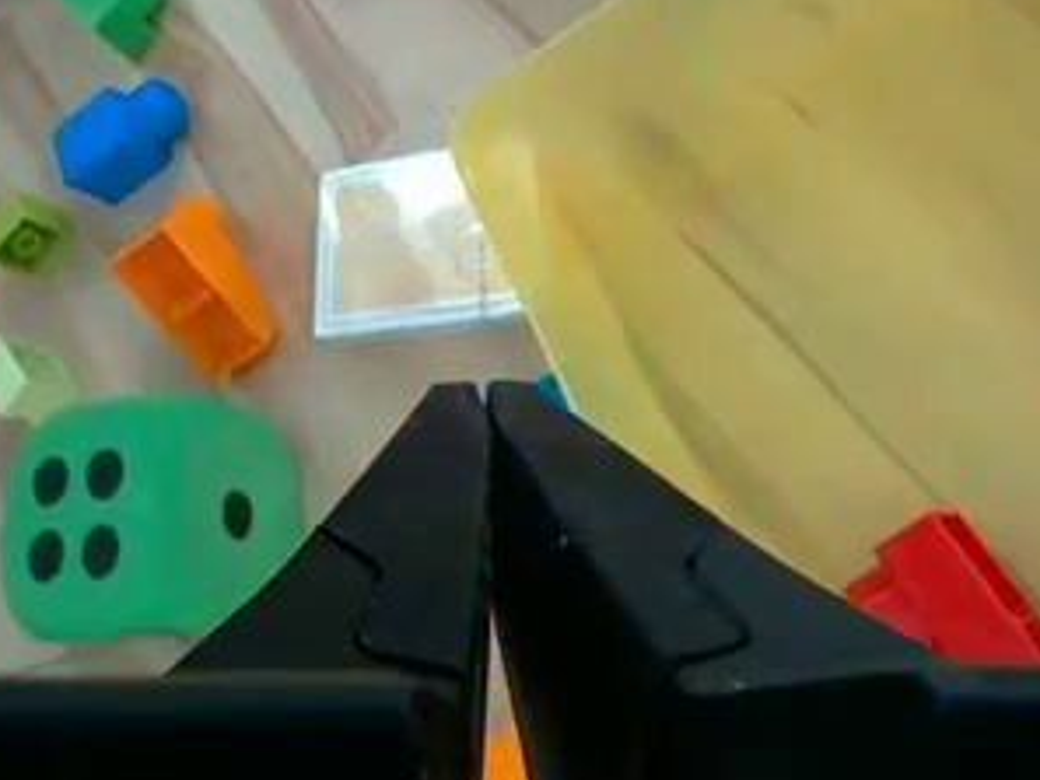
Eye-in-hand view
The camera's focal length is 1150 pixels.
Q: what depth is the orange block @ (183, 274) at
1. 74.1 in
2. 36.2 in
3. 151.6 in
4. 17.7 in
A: 4
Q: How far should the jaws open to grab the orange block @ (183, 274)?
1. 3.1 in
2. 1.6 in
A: 2
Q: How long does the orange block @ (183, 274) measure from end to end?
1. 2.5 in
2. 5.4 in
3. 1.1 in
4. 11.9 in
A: 1
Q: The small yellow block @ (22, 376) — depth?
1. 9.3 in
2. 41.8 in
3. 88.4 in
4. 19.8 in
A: 4
